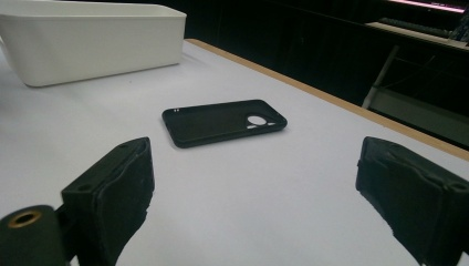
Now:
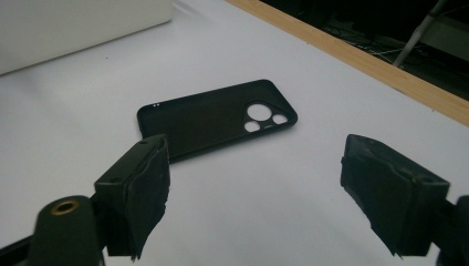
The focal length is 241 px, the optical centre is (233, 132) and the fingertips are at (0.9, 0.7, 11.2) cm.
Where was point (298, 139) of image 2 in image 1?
[288, 138]
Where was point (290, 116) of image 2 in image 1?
[281, 121]
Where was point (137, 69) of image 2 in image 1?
[156, 89]
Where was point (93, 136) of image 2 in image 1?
[125, 127]
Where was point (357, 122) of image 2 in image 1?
[332, 130]
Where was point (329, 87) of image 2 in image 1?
[307, 108]
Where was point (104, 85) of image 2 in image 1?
[131, 97]
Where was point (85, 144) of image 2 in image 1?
[120, 131]
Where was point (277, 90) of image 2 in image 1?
[269, 106]
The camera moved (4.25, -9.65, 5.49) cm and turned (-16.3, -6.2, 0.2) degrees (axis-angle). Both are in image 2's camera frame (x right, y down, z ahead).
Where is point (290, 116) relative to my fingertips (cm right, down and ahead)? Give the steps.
In image 1: (281, 121)
Lens distortion: small
With the camera's turn undone = (281, 121) rotated by (16.3, 6.2, -0.2) degrees = (312, 48)
Disparity in y = 48 − 116 = -68 px
Pixels from centre = 48 − 132 = -84 px
Depth = (focal length × move down − pixels from centre × move ahead) ÷ disparity = (241 × (-9.65) − (-84) × 5.49) ÷ (-68) = (-2325.65 − (-461.16)) ÷ (-68) = -1864.49 ÷ (-68) = 27.4 cm
Right of the camera = (x − centre x) × depth ÷ focal length = (290 − 233) × 27.4 ÷ 241 = 6.5 cm
Down from the camera = (y − centre y) × depth ÷ focal length = (116 − 132) × 27.4 ÷ 241 = -1.8 cm
Offset = (right, down, depth) − fingertips = (6.5, -1.8, 27.4) − (0.9, 0.7, 11.2) = (5.6, -2.5, 16.2) cm
Between the fingers? no
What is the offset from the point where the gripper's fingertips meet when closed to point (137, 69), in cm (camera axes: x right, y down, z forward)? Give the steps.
In image 1: (156, 89)
Lens distortion: small
With the camera's turn undone = (156, 89) rotated by (16.3, 6.2, -0.2) degrees = (178, 15)
Disparity in y = 15 − 69 = -54 px
Pixels from centre = 15 − 132 = -117 px
Depth = (focal length × move down − pixels from centre × move ahead) ÷ disparity = (241 × (-9.65) − (-117) × 5.49) ÷ (-54) = (-2325.65 − (-642.33)) ÷ (-54) = -1683.32 ÷ (-54) = 31.2 cm
Right of the camera ≈ -12.6 cm
Down from the camera ≈ -8.3 cm
Offset = (right, down, depth) − fingertips = (-12.6, -8.3, 31.2) − (0.9, 0.7, 11.2) = (-13.5, -9.0, 20.0) cm
Between the fingers? no
